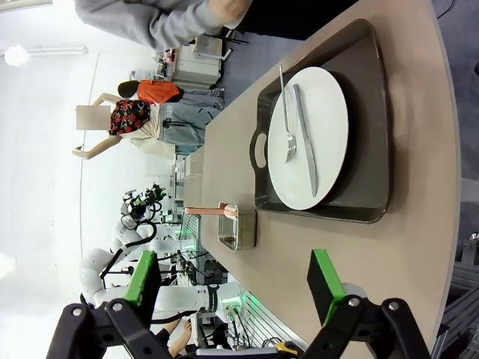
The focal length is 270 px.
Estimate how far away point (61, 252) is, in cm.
426.7
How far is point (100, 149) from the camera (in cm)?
186.0
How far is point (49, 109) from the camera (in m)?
4.140
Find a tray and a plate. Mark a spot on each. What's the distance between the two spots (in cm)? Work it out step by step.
Tray: pixel (358, 198), depth ≈ 36.5 cm
Plate: pixel (325, 108), depth ≈ 42.4 cm
Offset across the image ≈ 14.8 cm
Depth offset = 42.4 - 36.5 = 5.9 cm
Straight-line distance = √(offset across the image² + depth offset²) = √(14.8² + 5.9²) = 15.9 cm
